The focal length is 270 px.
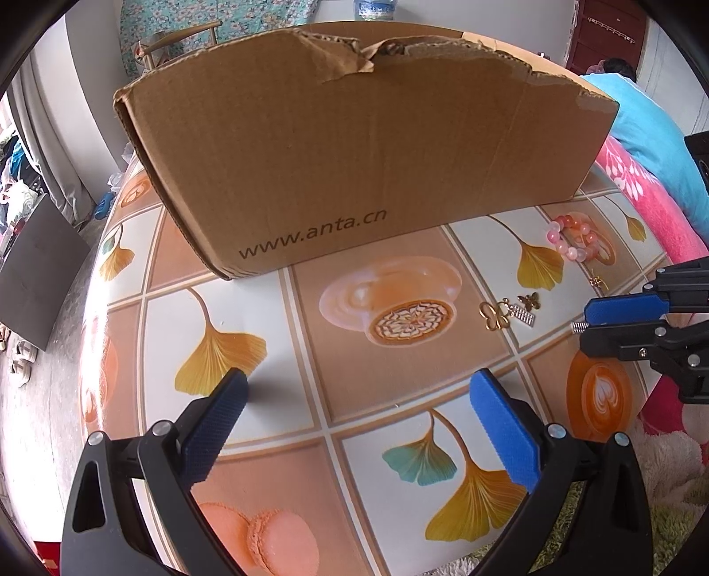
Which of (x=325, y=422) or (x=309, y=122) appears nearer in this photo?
(x=309, y=122)

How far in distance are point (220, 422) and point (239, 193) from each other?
0.283 ft

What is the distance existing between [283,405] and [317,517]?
0.052 metres

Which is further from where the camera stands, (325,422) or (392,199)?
(392,199)

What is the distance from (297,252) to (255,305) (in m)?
0.035

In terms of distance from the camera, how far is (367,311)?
0.131m

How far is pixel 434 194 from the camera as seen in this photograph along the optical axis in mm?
133

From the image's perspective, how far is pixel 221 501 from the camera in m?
0.083

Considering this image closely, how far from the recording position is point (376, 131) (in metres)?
0.090

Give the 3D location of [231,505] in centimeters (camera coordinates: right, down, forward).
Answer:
(-5.3, 8.9, 8.3)

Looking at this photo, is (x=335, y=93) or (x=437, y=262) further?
(x=437, y=262)

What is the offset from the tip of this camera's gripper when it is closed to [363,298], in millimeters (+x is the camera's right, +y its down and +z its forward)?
(4, -35, 4)

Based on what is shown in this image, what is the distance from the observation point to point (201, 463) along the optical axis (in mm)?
63

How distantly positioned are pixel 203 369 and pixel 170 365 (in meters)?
0.022

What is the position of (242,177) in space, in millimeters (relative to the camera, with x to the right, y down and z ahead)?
(-42, -46, 89)

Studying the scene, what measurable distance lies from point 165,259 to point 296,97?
0.462 feet

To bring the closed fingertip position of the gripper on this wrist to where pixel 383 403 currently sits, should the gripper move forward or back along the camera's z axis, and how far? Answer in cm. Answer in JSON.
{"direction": "back", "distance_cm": 2.2}

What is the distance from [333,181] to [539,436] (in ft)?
0.393

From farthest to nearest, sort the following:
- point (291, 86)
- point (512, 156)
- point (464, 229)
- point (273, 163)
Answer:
1. point (464, 229)
2. point (512, 156)
3. point (273, 163)
4. point (291, 86)

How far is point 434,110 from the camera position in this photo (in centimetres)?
8.7

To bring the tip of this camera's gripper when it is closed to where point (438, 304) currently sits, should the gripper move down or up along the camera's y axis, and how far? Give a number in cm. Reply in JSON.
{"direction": "up", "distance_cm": 3.2}

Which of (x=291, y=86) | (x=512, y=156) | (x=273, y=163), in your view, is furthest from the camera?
(x=512, y=156)

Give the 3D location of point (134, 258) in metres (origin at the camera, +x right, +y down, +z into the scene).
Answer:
(-0.163, -0.030, 0.151)

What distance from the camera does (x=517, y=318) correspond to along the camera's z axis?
12.7 centimetres

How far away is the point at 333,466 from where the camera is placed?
95 millimetres

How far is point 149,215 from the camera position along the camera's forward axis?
0.572 feet

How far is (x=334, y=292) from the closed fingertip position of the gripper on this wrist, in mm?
39
